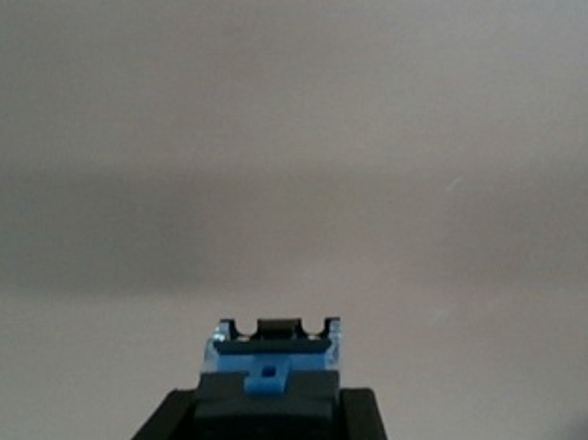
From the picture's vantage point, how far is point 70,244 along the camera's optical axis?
26.2 centimetres

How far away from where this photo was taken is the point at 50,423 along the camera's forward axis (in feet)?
0.986

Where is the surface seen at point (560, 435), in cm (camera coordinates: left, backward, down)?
(-11.0, -30.6, 8.8)

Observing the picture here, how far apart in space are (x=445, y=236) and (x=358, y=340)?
0.054 metres

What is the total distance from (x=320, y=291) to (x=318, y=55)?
0.089m

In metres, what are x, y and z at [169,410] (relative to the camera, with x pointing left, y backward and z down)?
(0.025, -0.153, 0.038)

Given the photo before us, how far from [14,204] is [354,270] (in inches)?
4.77

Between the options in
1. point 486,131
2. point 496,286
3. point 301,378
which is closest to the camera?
point 301,378

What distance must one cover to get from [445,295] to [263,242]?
71 mm

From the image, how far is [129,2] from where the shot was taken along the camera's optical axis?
22.2cm

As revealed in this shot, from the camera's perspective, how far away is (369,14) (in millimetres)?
224

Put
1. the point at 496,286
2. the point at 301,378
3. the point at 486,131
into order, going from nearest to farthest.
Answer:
the point at 301,378, the point at 486,131, the point at 496,286

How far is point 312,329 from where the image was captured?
27.9 centimetres

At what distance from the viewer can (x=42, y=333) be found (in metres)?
0.280

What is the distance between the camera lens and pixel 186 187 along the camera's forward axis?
25.2 cm

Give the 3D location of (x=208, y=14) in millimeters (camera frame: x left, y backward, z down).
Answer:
(26, -224, -64)

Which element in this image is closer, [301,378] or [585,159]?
[301,378]

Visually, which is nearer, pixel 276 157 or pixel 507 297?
pixel 276 157

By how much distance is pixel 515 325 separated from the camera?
0.920 feet

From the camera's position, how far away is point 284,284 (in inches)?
10.66

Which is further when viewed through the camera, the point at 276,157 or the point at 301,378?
the point at 276,157

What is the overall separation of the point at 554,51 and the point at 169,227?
0.143m

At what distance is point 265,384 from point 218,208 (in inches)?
4.60
